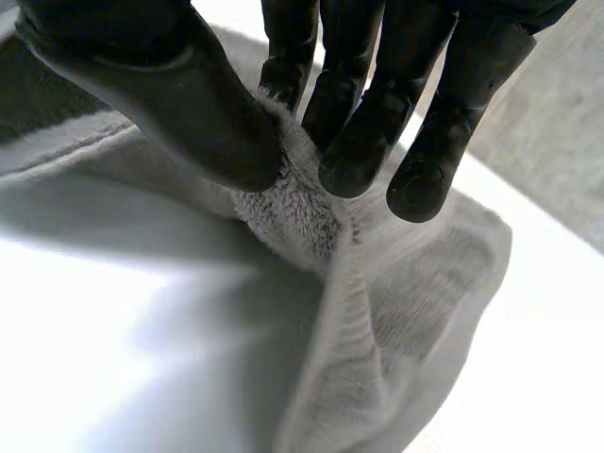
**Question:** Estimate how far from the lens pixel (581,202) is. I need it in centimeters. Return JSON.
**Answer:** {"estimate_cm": 54.4}

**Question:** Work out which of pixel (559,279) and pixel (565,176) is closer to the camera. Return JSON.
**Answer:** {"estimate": "pixel (559,279)"}

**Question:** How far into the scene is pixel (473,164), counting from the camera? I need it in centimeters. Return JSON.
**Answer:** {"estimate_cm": 61.3}

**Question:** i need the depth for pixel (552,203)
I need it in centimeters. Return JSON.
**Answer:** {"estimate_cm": 57.1}

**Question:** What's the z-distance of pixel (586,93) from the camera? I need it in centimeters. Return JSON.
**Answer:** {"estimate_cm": 52.4}

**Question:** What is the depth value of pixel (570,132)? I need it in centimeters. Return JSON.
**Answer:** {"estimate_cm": 54.3}

